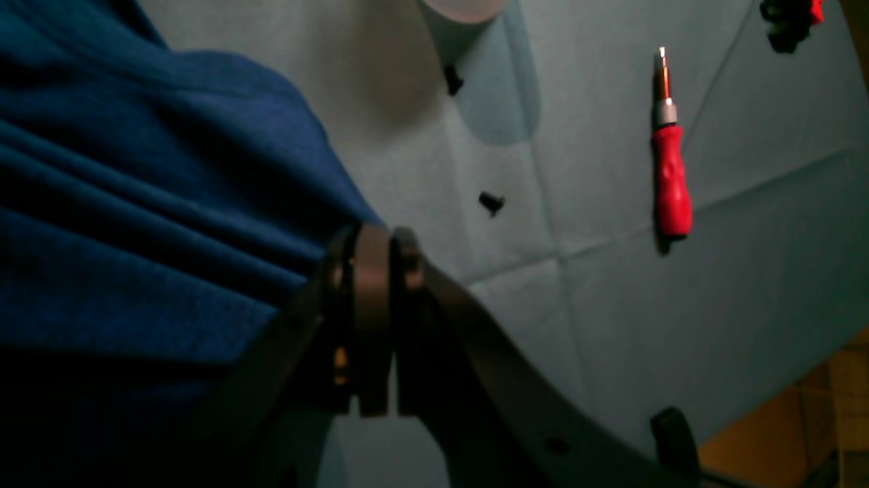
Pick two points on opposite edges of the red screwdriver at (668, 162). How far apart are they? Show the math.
Actual span: about 13.6 cm
Opposite edges: (656, 63), (677, 236)
Span in the image = sqrt((677 - 656)^2 + (236 - 63)^2) = 174 px
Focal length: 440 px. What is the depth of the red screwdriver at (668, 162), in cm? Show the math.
Depth = focal length * actual span / span in the image = 440 * 13.6 / 174 = 34.4 cm
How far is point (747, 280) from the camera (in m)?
0.369
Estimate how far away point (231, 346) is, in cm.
17.8
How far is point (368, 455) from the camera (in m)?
0.221
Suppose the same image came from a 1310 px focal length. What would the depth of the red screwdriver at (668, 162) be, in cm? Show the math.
Depth = focal length * actual span / span in the image = 1310 * 13.6 / 174 = 102.4 cm
